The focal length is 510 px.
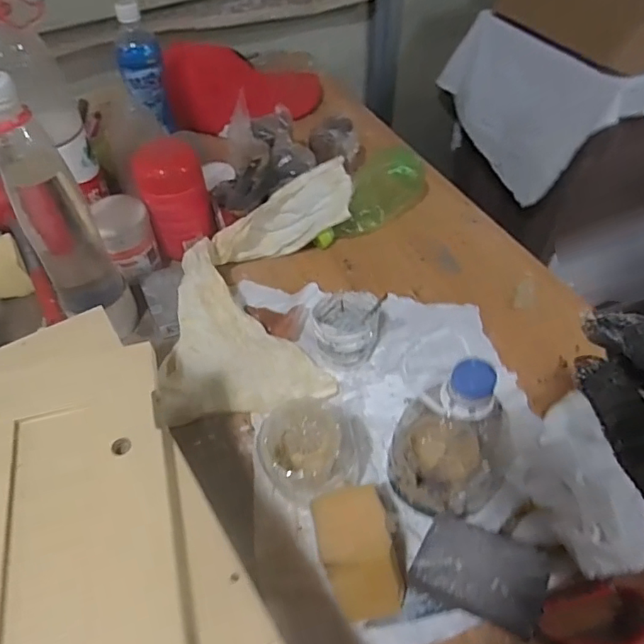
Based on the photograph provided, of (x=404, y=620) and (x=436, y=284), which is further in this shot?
(x=436, y=284)

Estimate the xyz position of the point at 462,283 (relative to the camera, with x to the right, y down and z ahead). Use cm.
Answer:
(17.9, -4.4, 67.8)

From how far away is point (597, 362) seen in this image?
316 mm

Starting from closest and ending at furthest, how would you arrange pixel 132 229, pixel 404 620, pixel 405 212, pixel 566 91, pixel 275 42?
pixel 404 620
pixel 132 229
pixel 405 212
pixel 566 91
pixel 275 42

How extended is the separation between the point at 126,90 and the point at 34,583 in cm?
71.7

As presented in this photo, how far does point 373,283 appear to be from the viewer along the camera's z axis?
0.683m

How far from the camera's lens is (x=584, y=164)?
1063 millimetres

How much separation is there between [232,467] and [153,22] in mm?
946

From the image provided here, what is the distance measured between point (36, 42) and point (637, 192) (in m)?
1.461

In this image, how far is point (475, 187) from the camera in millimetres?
1416

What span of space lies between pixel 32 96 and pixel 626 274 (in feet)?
5.467

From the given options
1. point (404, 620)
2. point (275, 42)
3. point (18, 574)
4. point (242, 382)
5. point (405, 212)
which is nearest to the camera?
point (18, 574)

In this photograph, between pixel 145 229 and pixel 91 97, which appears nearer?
pixel 145 229

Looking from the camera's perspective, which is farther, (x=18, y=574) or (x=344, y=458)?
(x=344, y=458)

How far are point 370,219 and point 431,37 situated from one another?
830 mm

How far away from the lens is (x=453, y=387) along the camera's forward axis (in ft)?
1.255

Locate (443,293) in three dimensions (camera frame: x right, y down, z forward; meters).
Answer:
(0.153, -0.030, 0.667)

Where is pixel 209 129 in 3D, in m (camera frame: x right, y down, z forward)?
(-0.200, -0.329, 0.938)

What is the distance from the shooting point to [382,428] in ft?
1.742

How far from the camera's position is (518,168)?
3.878ft

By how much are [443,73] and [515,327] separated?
0.937 metres

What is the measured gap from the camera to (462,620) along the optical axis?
15.64 inches

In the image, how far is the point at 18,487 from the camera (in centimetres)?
33.4
